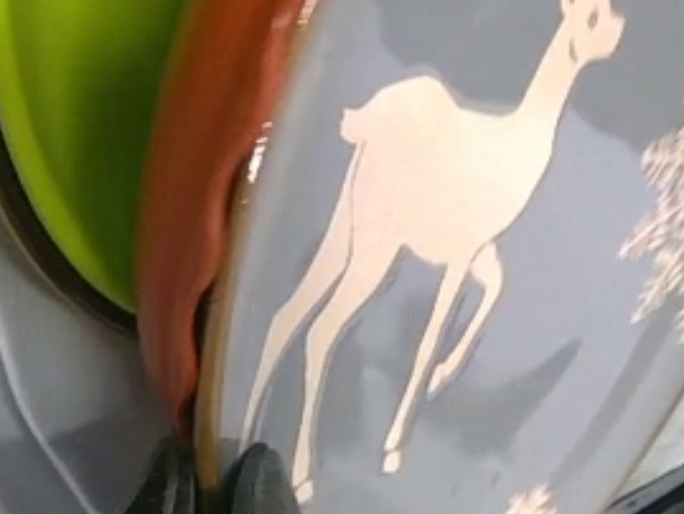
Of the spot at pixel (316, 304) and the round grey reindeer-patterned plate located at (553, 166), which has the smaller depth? The spot at pixel (316, 304).
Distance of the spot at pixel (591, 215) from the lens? 0.22 m.
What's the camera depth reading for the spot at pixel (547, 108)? 0.19 m.
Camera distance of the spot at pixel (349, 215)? 0.15 m.
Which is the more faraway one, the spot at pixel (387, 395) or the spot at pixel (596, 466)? The spot at pixel (596, 466).
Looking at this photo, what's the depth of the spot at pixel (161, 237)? 0.13 m.
